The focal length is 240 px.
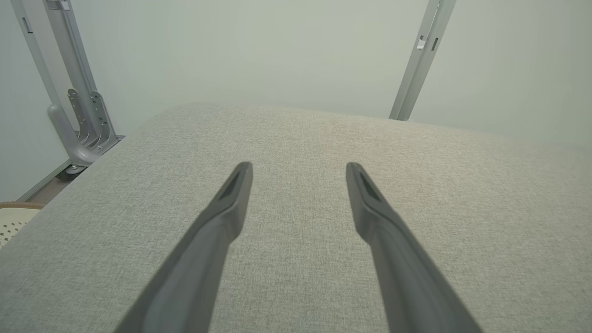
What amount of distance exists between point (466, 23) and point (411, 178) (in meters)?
0.603

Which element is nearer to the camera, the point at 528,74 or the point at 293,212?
the point at 293,212

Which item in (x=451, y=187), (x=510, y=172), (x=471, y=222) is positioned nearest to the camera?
(x=471, y=222)

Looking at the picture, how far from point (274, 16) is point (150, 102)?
1.607 ft

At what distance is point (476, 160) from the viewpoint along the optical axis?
35.3 centimetres

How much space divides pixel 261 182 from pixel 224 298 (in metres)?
0.125

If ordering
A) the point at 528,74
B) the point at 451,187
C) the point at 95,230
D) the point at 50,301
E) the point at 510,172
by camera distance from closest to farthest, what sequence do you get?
1. the point at 50,301
2. the point at 95,230
3. the point at 451,187
4. the point at 510,172
5. the point at 528,74

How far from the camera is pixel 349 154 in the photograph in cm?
32.9

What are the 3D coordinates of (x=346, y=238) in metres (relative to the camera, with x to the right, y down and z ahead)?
(0.048, 0.067, 0.223)

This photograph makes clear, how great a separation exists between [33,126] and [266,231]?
731 millimetres

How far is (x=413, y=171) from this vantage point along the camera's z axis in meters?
0.311

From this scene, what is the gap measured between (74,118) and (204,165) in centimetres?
79.8

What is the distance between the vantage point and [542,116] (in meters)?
0.771

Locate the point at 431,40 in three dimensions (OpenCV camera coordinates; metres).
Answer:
(0.384, -0.355, 0.638)

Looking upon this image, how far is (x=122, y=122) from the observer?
79.2 centimetres

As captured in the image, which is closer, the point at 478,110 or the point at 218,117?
the point at 218,117

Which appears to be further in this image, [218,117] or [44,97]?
[44,97]

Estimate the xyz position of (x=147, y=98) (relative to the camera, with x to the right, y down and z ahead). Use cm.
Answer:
(-48.8, -22.4, 74.5)

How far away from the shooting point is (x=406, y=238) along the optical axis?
0.072 m

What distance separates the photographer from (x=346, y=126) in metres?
0.407

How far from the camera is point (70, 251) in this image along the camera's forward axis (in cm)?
19.1

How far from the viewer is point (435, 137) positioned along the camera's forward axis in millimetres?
407

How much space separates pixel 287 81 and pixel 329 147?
1.476 ft
